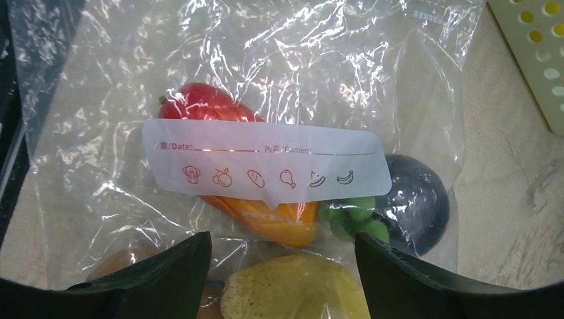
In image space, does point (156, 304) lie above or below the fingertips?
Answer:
Below.
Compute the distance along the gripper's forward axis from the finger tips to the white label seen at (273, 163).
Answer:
Around 1.9 centimeters.
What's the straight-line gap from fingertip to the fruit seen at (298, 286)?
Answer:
Around 3.1 centimeters.
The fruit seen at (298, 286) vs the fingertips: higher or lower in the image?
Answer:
Lower.
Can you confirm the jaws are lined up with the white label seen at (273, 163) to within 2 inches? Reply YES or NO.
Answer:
YES.
